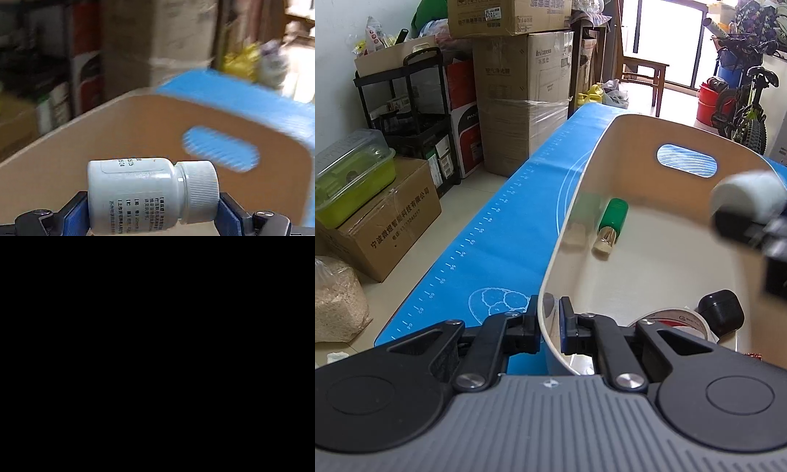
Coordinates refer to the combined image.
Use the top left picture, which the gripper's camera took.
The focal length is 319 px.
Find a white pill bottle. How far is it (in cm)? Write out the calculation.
Pixel: (151, 196)
Edge pixels: (88, 198), (219, 191)
Apparent size = √((219 - 88)² + (198 - 191)²) = 131 px
Physical size ≈ 5.1 cm
Distance = focal length × physical size / apparent size = 319 × 5.1 / 131 = 12.4 cm
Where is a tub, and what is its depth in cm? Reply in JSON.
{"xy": [113, 135], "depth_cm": 31.8}
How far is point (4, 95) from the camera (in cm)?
102.9
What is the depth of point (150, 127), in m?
0.343
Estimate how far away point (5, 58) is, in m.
1.080
